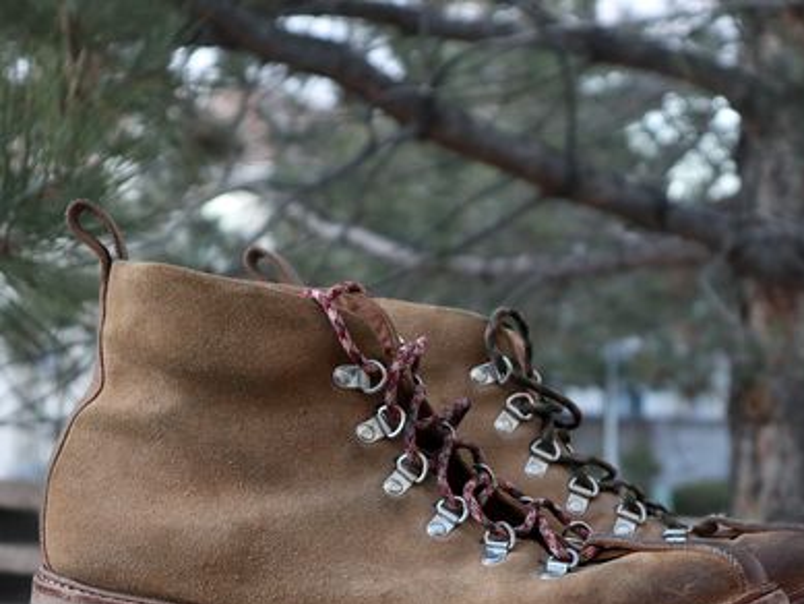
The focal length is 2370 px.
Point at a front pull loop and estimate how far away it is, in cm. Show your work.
Pixel: (94, 238)
Opposite edges: (73, 201), (114, 261)
Size in pixels = sqrt((114 - 73)**2 + (261 - 201)**2) = 73 px
True size ~ 3.0 cm
Distance = focal length * true size / size in pixels = 2370 * 3.0 / 73 = 97.4 cm
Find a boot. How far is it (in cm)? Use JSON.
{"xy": [335, 530], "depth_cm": 92.5}
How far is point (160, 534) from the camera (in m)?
0.922
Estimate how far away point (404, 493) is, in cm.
93.4
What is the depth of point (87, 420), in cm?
94.2
